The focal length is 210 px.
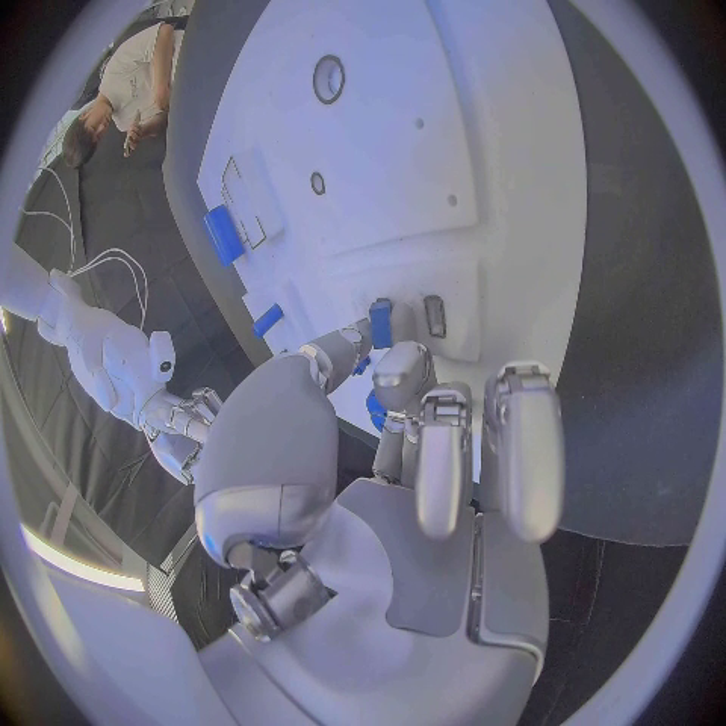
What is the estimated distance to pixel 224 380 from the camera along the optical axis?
101.4 cm

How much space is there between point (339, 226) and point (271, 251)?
113 mm

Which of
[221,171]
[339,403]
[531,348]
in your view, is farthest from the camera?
[339,403]

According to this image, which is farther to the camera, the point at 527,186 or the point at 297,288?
the point at 297,288

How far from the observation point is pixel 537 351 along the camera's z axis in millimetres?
92

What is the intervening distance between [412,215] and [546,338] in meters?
0.088

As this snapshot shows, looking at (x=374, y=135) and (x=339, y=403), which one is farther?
(x=339, y=403)

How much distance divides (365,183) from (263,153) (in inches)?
4.15

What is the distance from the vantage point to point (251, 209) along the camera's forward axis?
0.142 metres

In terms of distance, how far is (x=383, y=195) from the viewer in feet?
0.306

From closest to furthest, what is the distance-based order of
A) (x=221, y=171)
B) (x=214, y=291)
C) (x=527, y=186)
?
(x=527, y=186)
(x=221, y=171)
(x=214, y=291)

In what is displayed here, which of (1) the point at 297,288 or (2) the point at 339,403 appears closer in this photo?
(1) the point at 297,288

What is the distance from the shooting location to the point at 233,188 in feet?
0.460

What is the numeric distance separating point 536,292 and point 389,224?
0.265 ft

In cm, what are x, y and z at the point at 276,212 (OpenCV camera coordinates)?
(-7.8, -10.5, 15.0)

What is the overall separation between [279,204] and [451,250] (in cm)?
14.3

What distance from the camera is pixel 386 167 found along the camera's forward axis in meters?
0.083

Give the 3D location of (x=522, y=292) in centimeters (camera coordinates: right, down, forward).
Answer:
(7.8, -2.9, 8.3)

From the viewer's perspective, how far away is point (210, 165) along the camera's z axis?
0.166 m

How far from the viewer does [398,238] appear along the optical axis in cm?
10.9

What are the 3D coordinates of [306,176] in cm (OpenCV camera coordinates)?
(-3.9, -10.0, 11.2)

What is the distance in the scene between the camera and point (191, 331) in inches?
31.45

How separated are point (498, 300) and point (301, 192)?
0.451 feet
